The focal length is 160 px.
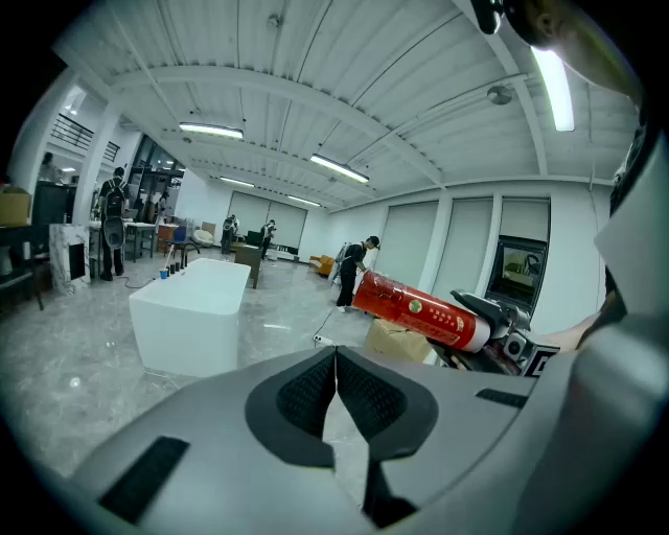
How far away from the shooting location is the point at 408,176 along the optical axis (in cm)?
263.7

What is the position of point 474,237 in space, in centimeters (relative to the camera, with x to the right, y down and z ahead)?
(222.9, -52.6, 197.8)

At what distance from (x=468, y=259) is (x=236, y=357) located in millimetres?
3195

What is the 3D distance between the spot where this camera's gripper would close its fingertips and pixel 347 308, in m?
2.97

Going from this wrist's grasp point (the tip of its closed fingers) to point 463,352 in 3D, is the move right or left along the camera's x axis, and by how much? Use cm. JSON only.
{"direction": "right", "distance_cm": 17.3}

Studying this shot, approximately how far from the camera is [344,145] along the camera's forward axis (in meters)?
2.25

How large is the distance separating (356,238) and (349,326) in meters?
3.08

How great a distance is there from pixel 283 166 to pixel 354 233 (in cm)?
280.1

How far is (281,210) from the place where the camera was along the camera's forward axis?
5398 millimetres

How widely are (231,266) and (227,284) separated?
2.262 ft

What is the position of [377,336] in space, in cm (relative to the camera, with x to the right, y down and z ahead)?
(45.7, 67.1, 150.1)

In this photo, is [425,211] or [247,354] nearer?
[247,354]

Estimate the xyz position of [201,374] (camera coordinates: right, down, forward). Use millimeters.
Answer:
(-903, 715, 779)

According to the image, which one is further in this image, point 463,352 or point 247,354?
point 247,354

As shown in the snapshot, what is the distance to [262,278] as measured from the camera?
137.40 inches

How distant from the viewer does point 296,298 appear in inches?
112.91

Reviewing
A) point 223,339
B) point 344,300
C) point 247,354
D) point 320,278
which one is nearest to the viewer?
point 223,339

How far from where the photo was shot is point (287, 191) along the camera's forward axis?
4.96 m

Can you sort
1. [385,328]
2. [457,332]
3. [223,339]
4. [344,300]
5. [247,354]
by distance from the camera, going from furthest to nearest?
[344,300]
[385,328]
[247,354]
[223,339]
[457,332]

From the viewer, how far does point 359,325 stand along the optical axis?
238.3cm

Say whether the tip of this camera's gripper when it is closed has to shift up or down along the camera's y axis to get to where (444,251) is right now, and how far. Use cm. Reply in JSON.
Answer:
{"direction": "up", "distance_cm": 39.8}

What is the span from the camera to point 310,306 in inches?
104.66

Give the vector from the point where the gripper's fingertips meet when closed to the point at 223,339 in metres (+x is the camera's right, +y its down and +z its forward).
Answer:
(-0.686, 0.370, 0.710)

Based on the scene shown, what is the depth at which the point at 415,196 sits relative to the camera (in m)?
2.98

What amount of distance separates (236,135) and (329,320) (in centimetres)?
327.2

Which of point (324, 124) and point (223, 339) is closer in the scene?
point (223, 339)

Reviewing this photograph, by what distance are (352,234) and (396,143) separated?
130.01 inches
